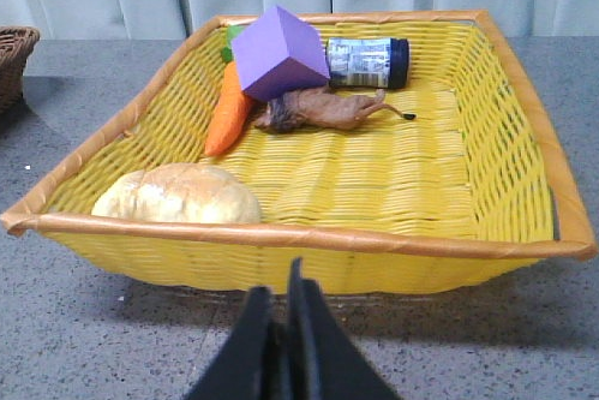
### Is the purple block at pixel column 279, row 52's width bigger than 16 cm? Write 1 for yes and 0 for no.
0

